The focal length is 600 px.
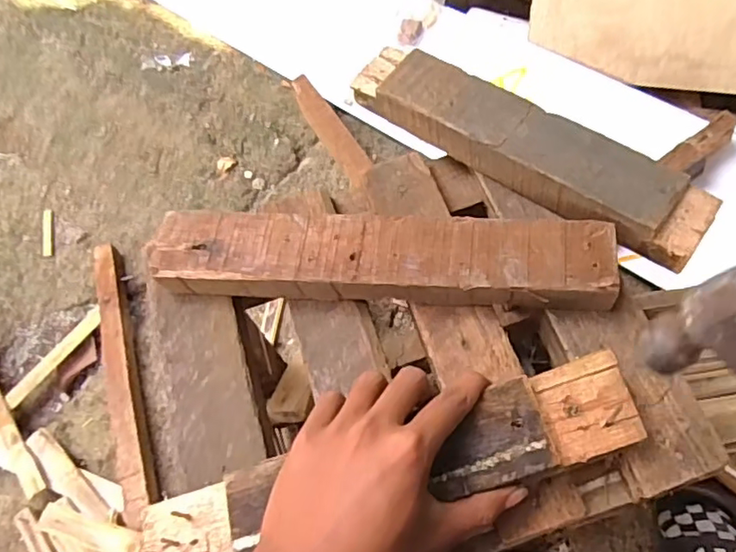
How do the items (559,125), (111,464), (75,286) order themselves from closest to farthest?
(559,125), (111,464), (75,286)

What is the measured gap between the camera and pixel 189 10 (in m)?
1.153

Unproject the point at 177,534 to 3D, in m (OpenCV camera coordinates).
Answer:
(-0.111, 0.154, 0.361)

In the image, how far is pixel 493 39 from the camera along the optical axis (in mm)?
951

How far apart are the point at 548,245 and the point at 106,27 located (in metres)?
1.081

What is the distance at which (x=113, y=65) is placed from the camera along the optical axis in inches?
44.92

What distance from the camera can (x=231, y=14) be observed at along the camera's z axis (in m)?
1.122

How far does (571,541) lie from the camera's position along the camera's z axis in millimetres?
699

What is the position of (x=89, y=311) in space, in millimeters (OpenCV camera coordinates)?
(-428, 56, 965)

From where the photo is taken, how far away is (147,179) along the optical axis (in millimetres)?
1031

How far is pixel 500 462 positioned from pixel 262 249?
0.223 meters

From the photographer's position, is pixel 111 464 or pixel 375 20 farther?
pixel 375 20

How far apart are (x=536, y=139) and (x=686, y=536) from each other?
0.478m

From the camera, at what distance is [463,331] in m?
0.423

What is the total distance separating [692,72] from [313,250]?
672 millimetres

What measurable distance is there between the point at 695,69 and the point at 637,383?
0.616m

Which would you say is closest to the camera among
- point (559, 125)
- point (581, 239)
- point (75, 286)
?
point (581, 239)

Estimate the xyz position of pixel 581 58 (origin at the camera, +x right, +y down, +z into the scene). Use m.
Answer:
(0.326, -0.329, 0.886)

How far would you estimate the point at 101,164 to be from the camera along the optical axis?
1.063 meters

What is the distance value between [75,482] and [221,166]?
520 millimetres

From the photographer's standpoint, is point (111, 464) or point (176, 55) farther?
point (176, 55)

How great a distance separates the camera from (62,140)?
1093 mm
